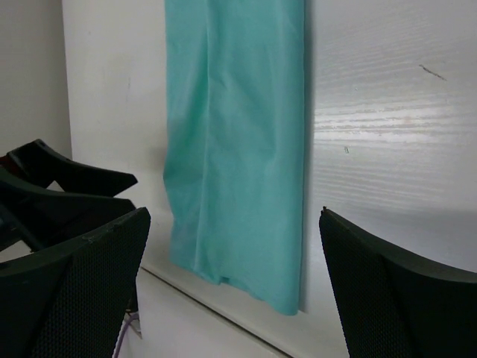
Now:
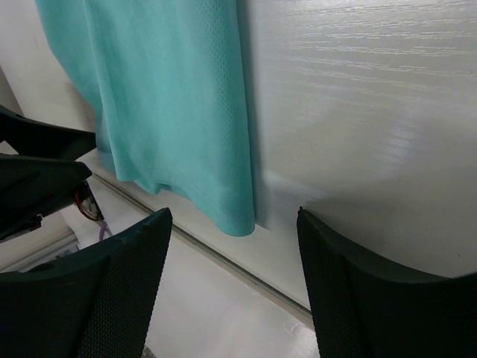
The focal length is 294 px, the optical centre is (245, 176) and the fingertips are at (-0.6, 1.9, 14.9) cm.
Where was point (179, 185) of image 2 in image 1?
[239, 278]
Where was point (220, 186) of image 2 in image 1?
[279, 278]
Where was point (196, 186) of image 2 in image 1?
[256, 278]
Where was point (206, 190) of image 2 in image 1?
[265, 281]
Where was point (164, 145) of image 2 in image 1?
[235, 249]
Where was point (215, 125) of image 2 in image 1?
[281, 240]
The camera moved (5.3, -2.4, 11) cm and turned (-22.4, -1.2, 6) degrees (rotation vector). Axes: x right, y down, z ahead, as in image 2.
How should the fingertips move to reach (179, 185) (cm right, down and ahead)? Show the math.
Match in image 1: (239, 278)
Lens distortion: small
With the camera's turn undone = (239, 278) rotated by (22.4, 1.2, -6) degrees = (250, 159)
Shift in x = 250 - 179 = 71 px
Pixels from centre = 250 - 245 = 5 px
Depth = (focal length * move right - pixels from centre * move ahead) / shift = (294 * 5.3 - 5 * 11) / 71 = (1558.2 - 55) / 71 = 1503.2 / 71 = 21.2 cm
Right of the camera = (x - centre x) * depth / focal length = (179 - 245) * 21.2 / 294 = -4.8 cm
Down from the camera = (y - centre y) * depth / focal length = (185 - 176) * 21.2 / 294 = 0.6 cm
From the fingertips = (right, down, depth) - fingertips = (-4.8, 0.6, 21.2) - (-0.6, 1.9, 14.9) = (-4.2, -1.3, 6.3) cm
Between the fingers? no
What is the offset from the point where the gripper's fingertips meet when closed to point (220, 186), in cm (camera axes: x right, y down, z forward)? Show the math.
Match in image 1: (279, 278)
Lens distortion: small
With the camera's turn undone = (279, 278) rotated by (22.4, 1.2, -6) degrees = (287, 155)
Shift in x = 287 - 220 = 67 px
Pixels from centre = 287 - 245 = 42 px
Depth = (focal length * move right - pixels from centre * move ahead) / shift = (294 * 5.3 - 42 * 11) / 67 = (1558.2 - 462) / 67 = 1096.2 / 67 = 16.4 cm
Right of the camera = (x - centre x) * depth / focal length = (220 - 245) * 16.4 / 294 = -1.4 cm
Down from the camera = (y - centre y) * depth / focal length = (186 - 176) * 16.4 / 294 = 0.6 cm
From the fingertips = (right, down, depth) - fingertips = (-1.4, 0.6, 16.4) - (-0.6, 1.9, 14.9) = (-0.8, -1.3, 1.5) cm
Between the fingers? no
